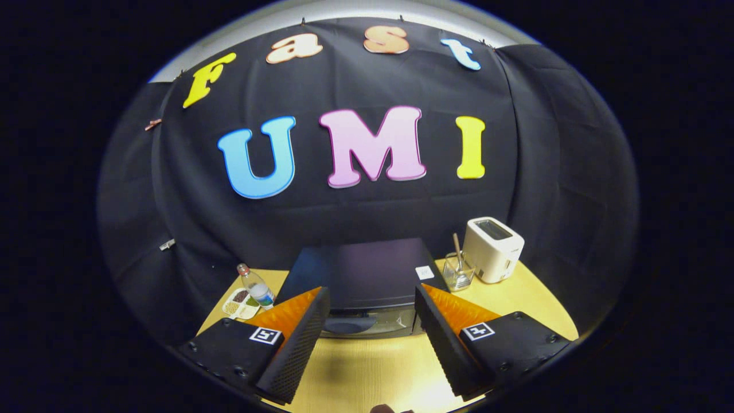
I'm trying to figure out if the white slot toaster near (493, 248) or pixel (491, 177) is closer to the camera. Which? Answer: white slot toaster near (493, 248)
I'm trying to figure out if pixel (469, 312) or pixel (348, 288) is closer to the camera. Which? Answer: pixel (469, 312)
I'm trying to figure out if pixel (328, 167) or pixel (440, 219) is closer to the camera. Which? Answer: pixel (328, 167)
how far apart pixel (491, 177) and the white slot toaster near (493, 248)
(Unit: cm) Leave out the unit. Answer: 41.8
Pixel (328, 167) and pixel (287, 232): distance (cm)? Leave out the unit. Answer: 33.3
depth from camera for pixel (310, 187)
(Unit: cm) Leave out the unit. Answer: 62.5
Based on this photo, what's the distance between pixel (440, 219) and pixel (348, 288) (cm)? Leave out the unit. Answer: 51.9
